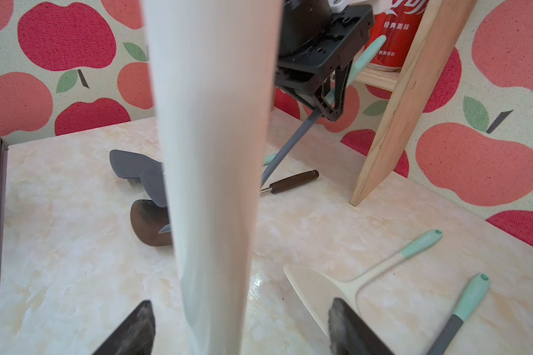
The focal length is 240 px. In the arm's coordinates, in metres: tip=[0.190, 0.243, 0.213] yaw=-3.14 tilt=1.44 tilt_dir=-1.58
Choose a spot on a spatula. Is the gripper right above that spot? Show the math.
Spatula: at (315, 286)
Where the gripper would land: below the image
Offset right in the image ≈ 0.115 m
Offset up in the image ≈ 0.142 m
Image right, in the arm's axes = (cos(yaw), sin(yaw)) = (cos(-3.14), sin(-3.14)) = (-1.000, -0.002)
Image up, in the arm's axes = (-sin(yaw), cos(yaw)) = (0.002, -1.000)
Move = offset right × image right + offset up × image up = 0.115 × (-1.000, -0.002) + 0.142 × (0.002, -1.000) = (-0.115, -0.142) m
New position = tip + move = (0.190, 0.243) + (-0.115, -0.142) = (0.075, 0.101) m
Distance to move = √((-0.115)² + (-0.142)²) = 0.183 m
Lined up (within 0.02 m)? 0.183 ≥ 0.02, so no
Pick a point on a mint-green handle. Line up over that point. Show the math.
Mint-green handle: at (474, 292)
Where the gripper would land: below the image
Offset right in the image ≈ 0.328 m
Offset up in the image ≈ 0.140 m
Image right, in the arm's axes = (cos(yaw), sin(yaw)) = (cos(-3.14), sin(-3.14)) = (-1.000, -0.002)
Image up, in the arm's axes = (-sin(yaw), cos(yaw)) = (0.002, -1.000)
Move = offset right × image right + offset up × image up = 0.328 × (-1.000, -0.002) + 0.140 × (0.002, -1.000) = (-0.328, -0.141) m
New position = tip + move = (0.190, 0.243) + (-0.328, -0.141) = (-0.138, 0.102) m
Distance to move = √((-0.328)² + (-0.141)²) = 0.357 m
Already lined up (within 0.02 m)? 0.357 ≥ 0.02, so no
